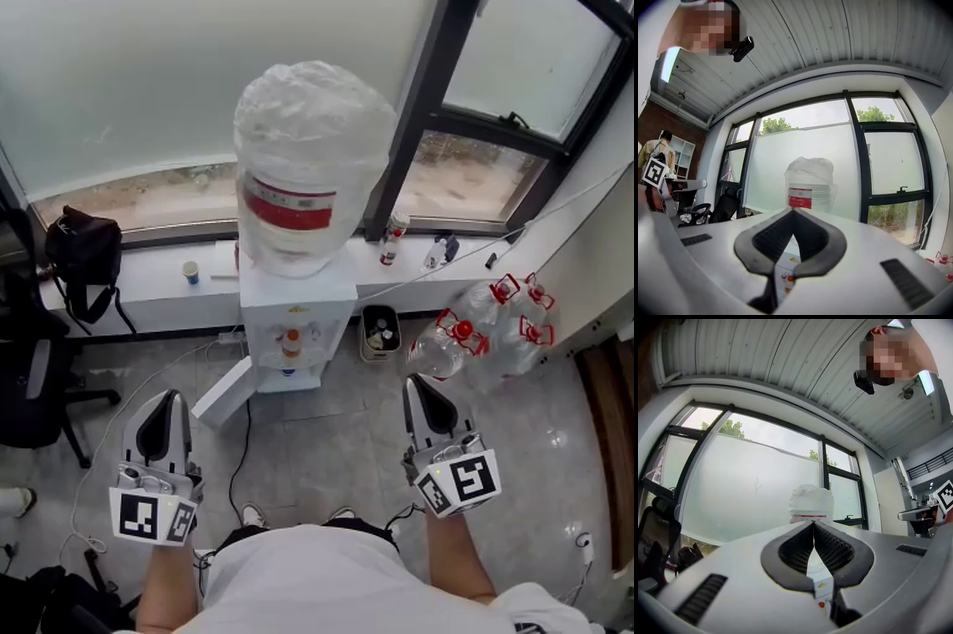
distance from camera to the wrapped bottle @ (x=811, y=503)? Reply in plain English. I'd say 0.45 meters.
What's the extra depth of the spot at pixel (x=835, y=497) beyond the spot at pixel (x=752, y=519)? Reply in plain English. 0.38 meters farther.
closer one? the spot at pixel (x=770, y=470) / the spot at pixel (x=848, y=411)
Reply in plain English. Going with the spot at pixel (x=770, y=470).
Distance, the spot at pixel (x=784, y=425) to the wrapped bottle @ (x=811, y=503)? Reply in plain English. I'd say 1.41 meters.
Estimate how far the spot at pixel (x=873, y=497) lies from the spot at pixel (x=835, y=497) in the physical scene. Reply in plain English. ~0.75 meters
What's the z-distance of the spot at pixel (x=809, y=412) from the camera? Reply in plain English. Close to 1.30 meters.
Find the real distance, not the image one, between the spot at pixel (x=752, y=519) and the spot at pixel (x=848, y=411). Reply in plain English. Somewhere around 2.22 meters.
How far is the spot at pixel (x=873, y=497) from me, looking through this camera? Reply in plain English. Its depth is about 1.24 meters.
